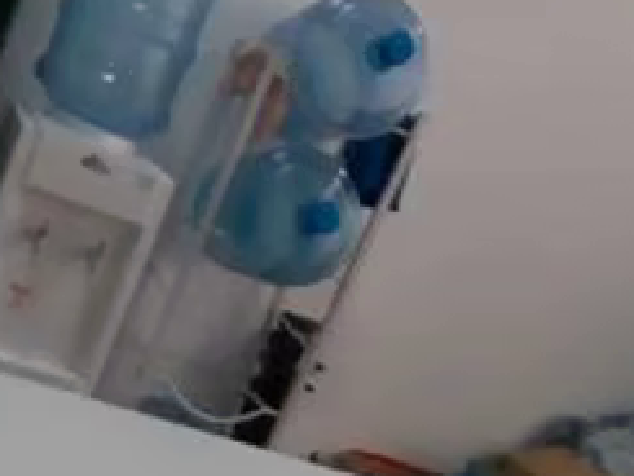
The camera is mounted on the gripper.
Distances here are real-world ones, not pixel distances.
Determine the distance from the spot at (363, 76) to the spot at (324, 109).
I'd say 0.09 meters.
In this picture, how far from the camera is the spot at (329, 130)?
1.66 meters.
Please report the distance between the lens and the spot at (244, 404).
2.08 meters.
